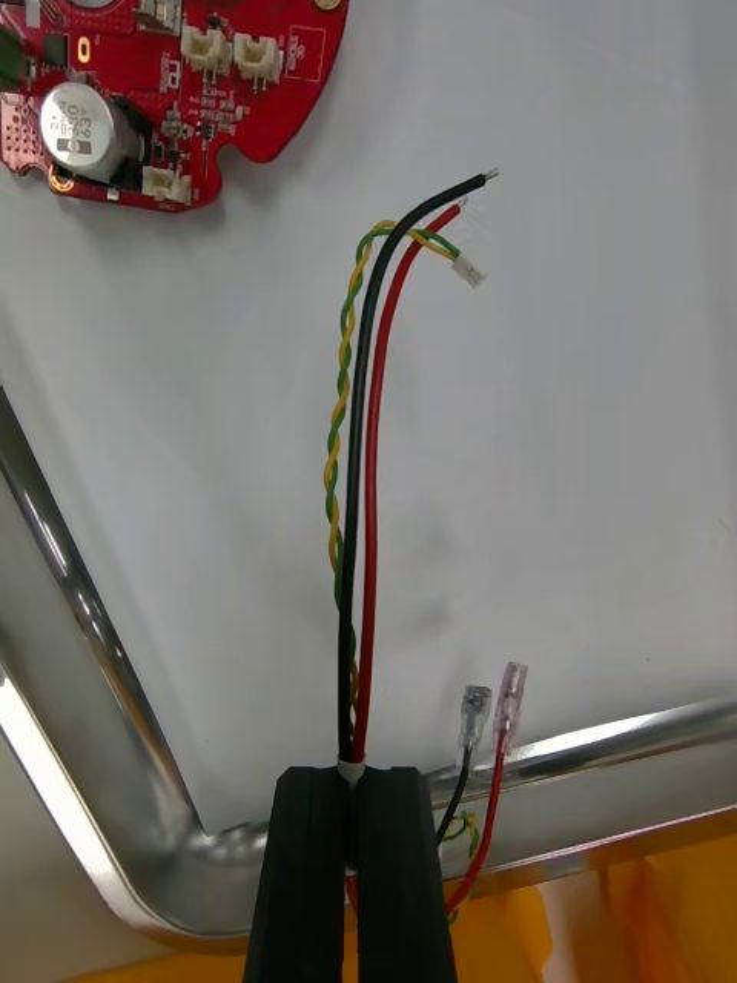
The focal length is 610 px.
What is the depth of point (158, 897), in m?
0.183
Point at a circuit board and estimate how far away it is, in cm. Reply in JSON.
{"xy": [177, 86], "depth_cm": 12.7}
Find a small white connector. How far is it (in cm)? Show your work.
Position in the image: (214, 49)
Edge pixels: (180, 46), (230, 53)
Size in pixels = √((230 − 180)² + (53 − 46)²) = 50 px
Actual size ≈ 1.0 cm
Depth = focal length × actual size ÷ size in pixels = 610 × 1.0 ÷ 50 = 12.2 cm
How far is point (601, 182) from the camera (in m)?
0.149
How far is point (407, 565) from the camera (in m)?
0.179
